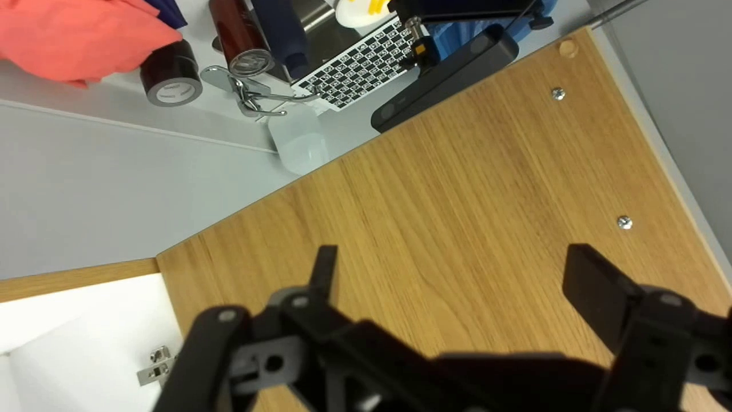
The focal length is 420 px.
[request] Which would the camera see as farther away: the red tumbler near <243, 40> or the metal hinge near <155, 368>? Reply in plain English.
[reply] For the red tumbler near <243, 40> versus the metal hinge near <155, 368>, the deeper object is the red tumbler.
[request] Where along the depth axis is the round bumper near <568, 48>, counting from the camera? Use centimetres. Reply in plain English.
[reply] The distance between the lens and the round bumper near <568, 48> is 28.5 cm.
[request] how much farther is the faucet near <246, 94> compared to the cabinet door near <434, 189>
Use centimetres. Reply in plain English.
[reply] The depth of the faucet near <246, 94> exceeds that of the cabinet door near <434, 189> by 90.3 cm.
